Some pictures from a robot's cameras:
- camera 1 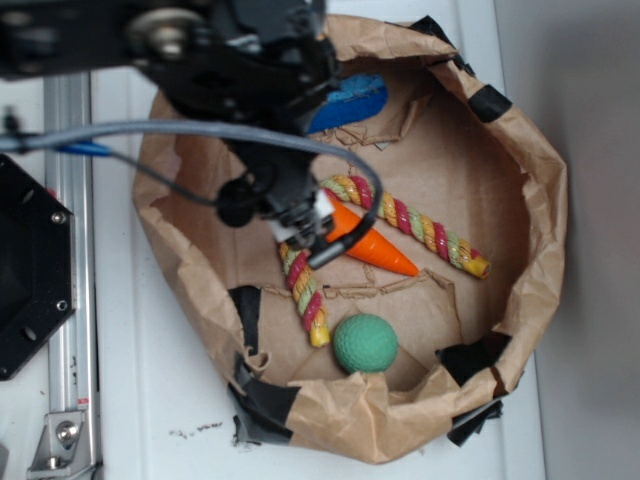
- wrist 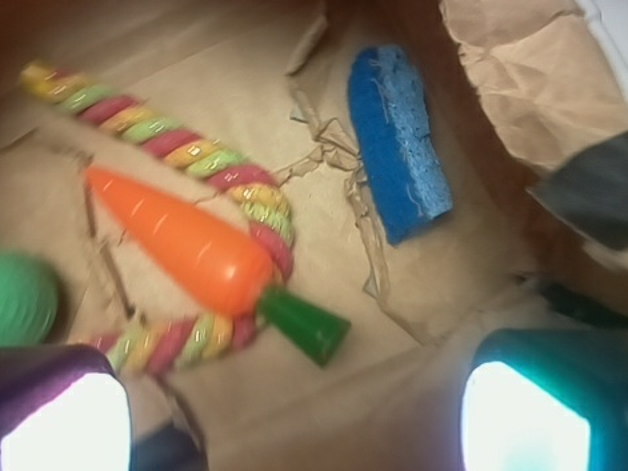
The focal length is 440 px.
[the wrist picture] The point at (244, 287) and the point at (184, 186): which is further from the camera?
The point at (184, 186)
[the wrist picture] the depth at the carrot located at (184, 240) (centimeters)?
About 16.6 cm
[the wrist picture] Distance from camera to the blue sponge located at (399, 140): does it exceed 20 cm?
No
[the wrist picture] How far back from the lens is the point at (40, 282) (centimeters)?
About 17.5 cm
